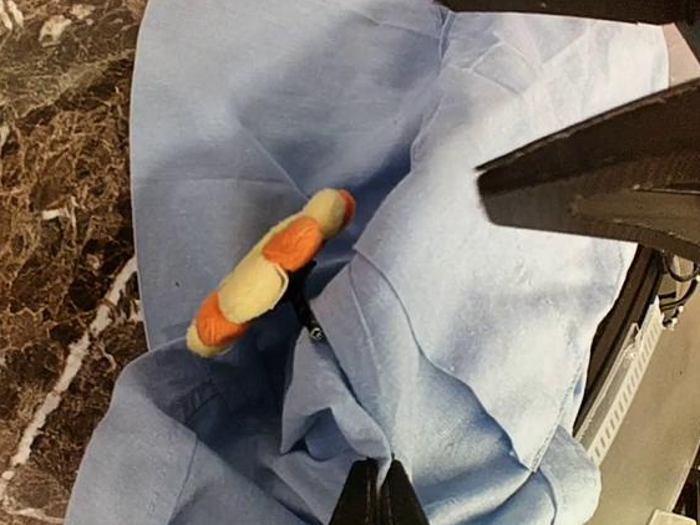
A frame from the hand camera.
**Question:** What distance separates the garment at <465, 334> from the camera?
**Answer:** 4.3 inches

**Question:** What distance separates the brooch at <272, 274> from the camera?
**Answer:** 4.2 inches

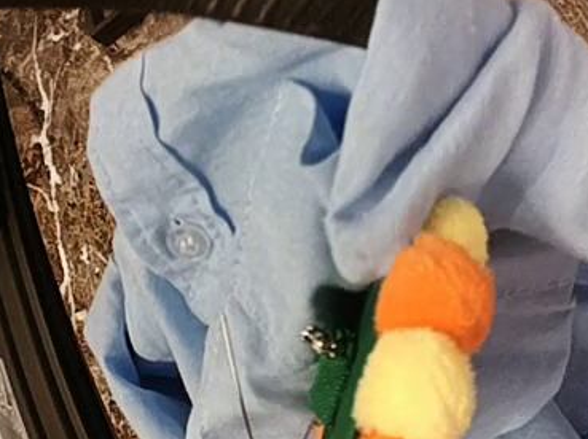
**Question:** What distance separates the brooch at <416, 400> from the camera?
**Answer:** 2.4 inches

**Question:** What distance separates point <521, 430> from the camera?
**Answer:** 6.2 inches

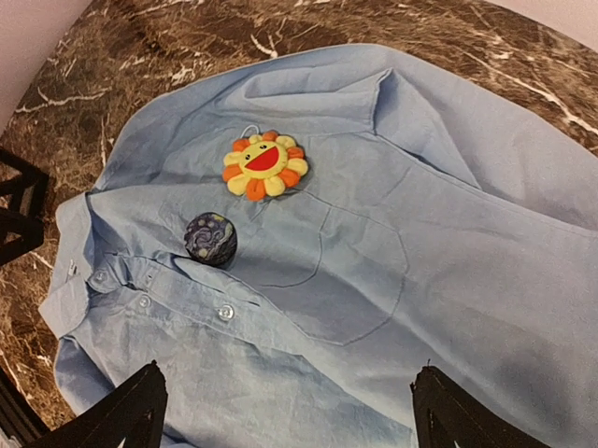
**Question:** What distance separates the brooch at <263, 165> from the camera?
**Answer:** 10.0 inches

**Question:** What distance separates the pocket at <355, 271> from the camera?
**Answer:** 8.4 inches

